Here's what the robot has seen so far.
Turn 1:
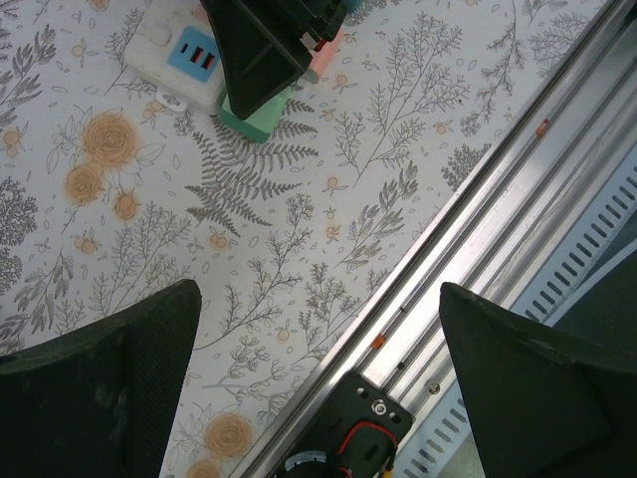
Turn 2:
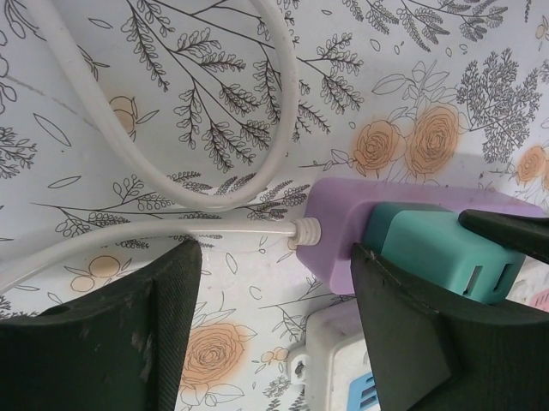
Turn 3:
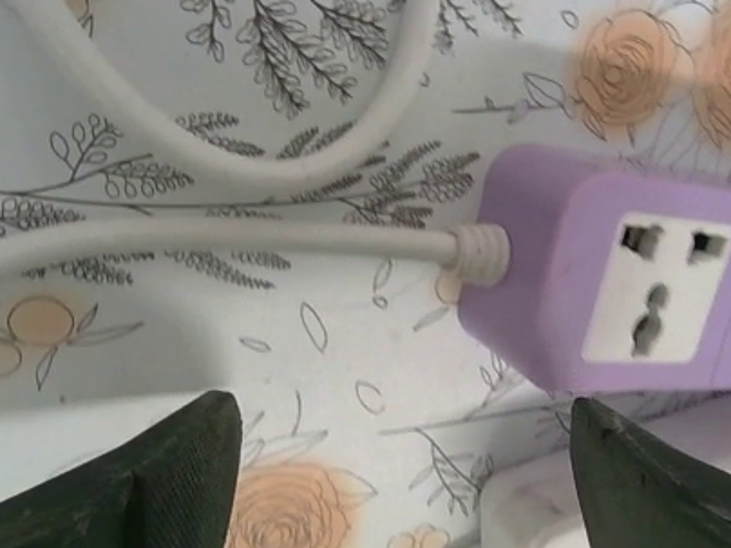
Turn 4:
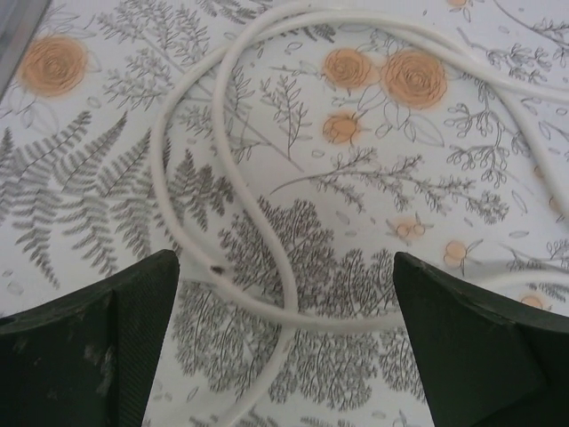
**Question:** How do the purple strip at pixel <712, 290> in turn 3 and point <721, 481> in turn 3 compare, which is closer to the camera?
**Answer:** point <721, 481> in turn 3

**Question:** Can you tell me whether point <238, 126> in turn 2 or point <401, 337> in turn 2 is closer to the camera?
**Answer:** point <401, 337> in turn 2

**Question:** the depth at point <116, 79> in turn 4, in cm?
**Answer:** 20.7 cm

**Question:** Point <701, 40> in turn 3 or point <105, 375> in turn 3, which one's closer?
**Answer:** point <105, 375> in turn 3

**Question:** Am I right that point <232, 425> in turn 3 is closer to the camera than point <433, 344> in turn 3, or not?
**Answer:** yes

